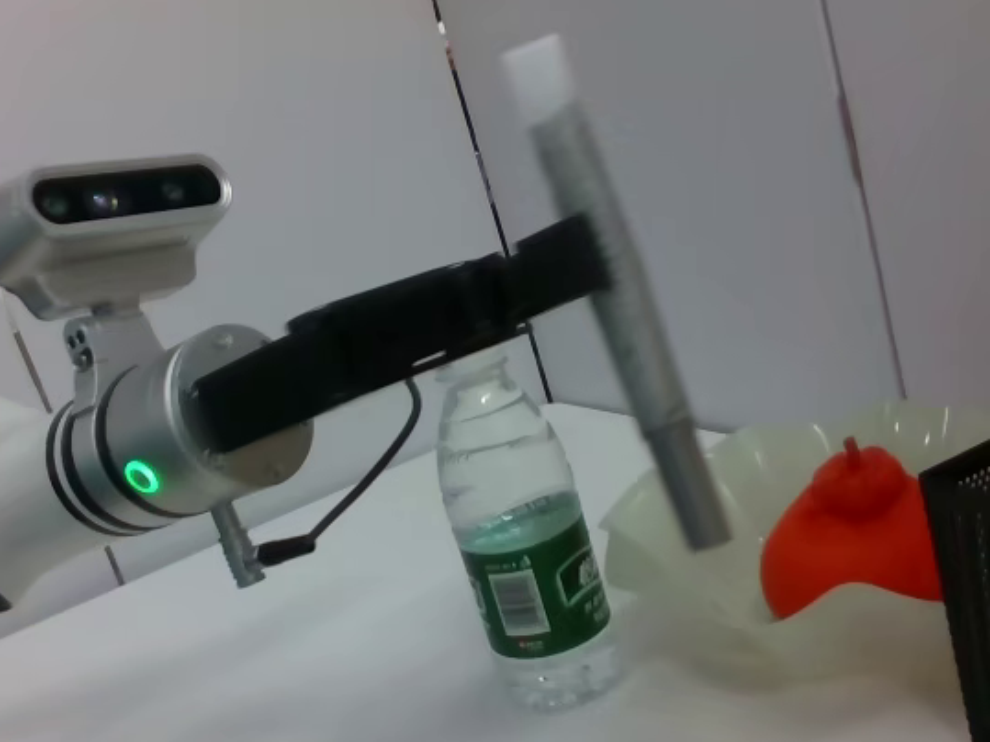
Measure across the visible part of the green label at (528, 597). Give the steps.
Actual span ≈ 5.7 cm
Endpoints: (480, 611), (600, 577)
Span in the image = √((600 − 480)² + (611 − 577)²) = 125 px
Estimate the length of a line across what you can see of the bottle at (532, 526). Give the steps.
Actual span ≈ 5.7 cm
Endpoints: (461, 550), (581, 511)
Span in the image = √((581 − 461)² + (550 − 511)²) = 126 px
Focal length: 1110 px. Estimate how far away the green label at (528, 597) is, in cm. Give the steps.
Distance from the camera = focal length × actual span / span in the image = 1110 × 5.7 / 125 = 50.6 cm
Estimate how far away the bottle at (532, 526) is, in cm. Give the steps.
Distance from the camera = focal length × actual span / span in the image = 1110 × 5.7 / 126 = 50.2 cm
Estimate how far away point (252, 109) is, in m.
0.88
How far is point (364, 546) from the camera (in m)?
0.80
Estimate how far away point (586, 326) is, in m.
0.91
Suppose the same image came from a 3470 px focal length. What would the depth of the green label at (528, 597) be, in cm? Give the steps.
Distance from the camera = focal length × actual span / span in the image = 3470 × 5.7 / 125 = 158.2 cm
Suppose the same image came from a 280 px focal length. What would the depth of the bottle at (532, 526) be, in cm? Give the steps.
Distance from the camera = focal length × actual span / span in the image = 280 × 5.7 / 126 = 12.7 cm
